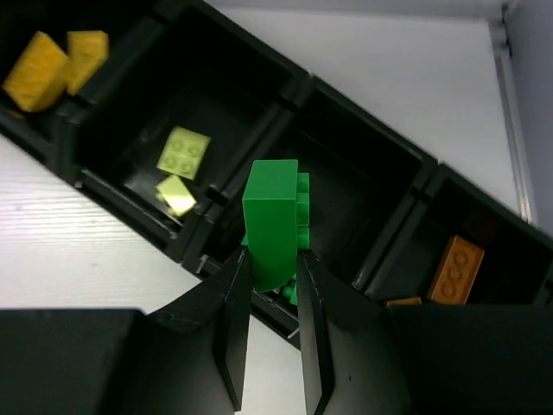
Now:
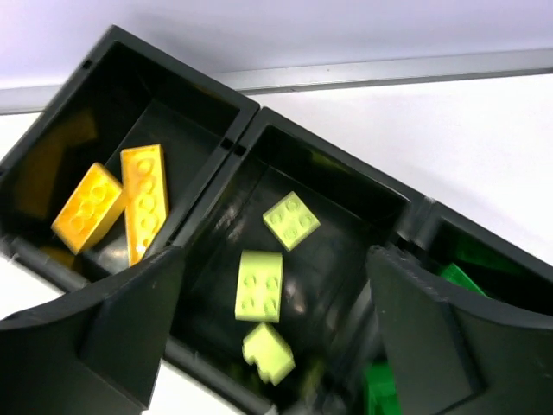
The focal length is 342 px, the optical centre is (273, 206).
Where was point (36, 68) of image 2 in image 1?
out of view
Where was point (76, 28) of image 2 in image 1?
out of view
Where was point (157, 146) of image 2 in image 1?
[102, 34]
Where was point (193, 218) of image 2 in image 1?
[117, 66]
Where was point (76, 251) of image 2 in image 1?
[21, 109]
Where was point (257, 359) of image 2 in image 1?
[165, 198]
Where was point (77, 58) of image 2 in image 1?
out of view
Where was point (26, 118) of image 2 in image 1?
out of view
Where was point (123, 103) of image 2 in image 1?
out of view
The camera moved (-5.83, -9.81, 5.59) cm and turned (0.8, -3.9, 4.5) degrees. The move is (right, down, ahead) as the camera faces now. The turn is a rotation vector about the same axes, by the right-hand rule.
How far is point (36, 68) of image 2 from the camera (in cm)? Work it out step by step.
Same point in image 1: out of view, so can't triangulate
Depth by eye: about 29.8 cm
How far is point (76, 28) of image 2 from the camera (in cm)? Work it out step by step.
Same point in image 1: out of view, so can't triangulate
Depth by eye: about 25.9 cm
